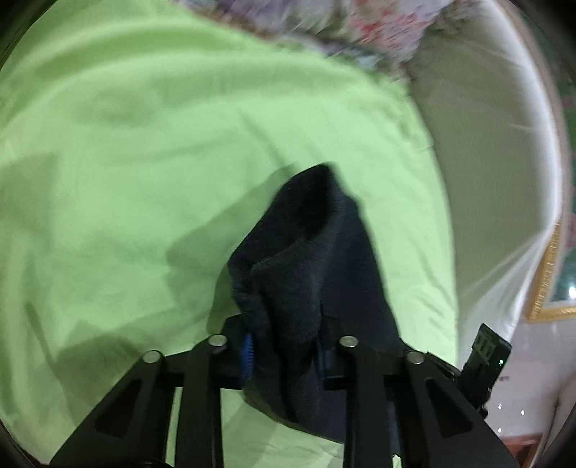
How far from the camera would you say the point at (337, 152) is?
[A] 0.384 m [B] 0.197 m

B

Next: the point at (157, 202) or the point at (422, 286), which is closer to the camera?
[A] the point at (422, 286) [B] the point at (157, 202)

B

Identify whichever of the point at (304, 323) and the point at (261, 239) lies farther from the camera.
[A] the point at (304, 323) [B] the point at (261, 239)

B

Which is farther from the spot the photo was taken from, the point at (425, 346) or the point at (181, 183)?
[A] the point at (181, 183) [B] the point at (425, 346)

B

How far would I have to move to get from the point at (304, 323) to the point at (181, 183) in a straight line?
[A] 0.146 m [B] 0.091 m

B

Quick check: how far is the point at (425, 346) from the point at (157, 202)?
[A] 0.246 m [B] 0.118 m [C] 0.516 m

C

